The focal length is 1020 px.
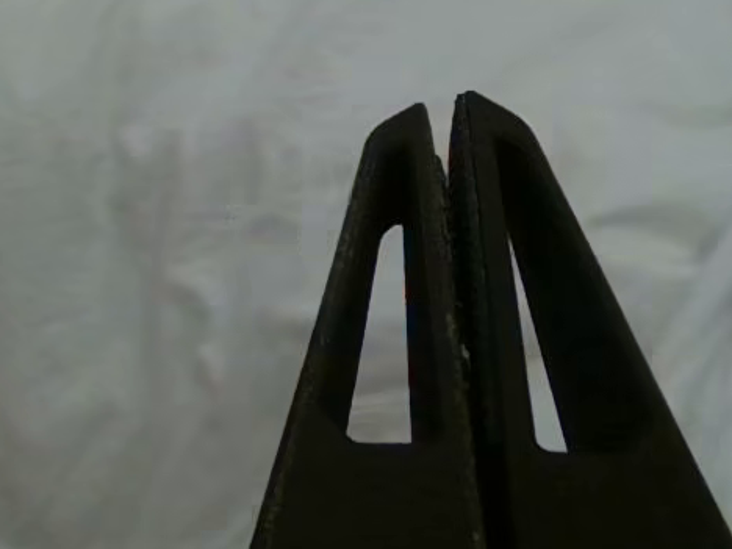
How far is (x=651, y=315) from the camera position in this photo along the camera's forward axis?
0.415m

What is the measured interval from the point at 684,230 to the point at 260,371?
191mm

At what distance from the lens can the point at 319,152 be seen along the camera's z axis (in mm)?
447

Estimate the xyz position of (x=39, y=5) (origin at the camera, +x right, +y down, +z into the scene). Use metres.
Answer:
(-0.157, -0.131, 0.482)

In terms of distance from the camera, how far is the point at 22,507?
547 mm

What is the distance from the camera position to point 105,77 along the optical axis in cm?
47.3

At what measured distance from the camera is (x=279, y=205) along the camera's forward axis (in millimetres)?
452

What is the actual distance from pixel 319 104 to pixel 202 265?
9.1cm

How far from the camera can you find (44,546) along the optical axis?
1.819 ft

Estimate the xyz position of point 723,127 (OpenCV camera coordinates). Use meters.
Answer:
(0.151, -0.062, 0.426)

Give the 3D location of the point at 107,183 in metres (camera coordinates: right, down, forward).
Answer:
(-0.121, -0.043, 0.477)

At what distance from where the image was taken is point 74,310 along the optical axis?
19.56 inches

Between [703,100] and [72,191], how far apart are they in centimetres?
28.9

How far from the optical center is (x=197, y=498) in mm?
500

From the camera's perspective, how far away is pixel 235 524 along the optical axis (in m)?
0.499

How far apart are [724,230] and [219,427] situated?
239 mm
